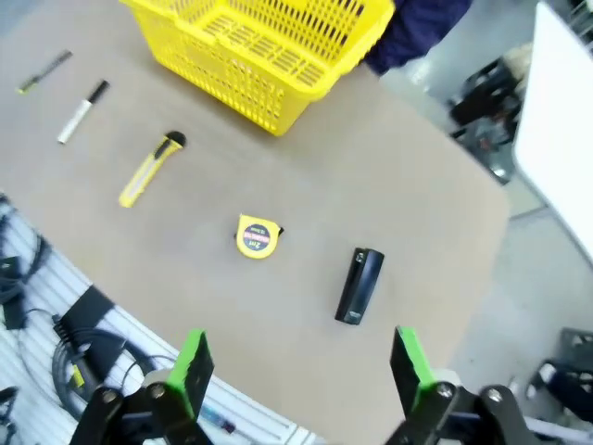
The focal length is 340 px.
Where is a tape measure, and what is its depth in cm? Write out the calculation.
Location: (257, 236)
Endpoints: (237, 233), (277, 243)
Apparent span = √((277 − 237)² + (243 − 233)²) = 41 px
True span ≈ 6.0 cm
Distance = focal length × true span ÷ apparent span = 340 × 6.0 ÷ 41 = 49.8 cm
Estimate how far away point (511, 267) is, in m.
1.537
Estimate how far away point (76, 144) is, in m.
0.509
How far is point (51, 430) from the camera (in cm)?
41.7
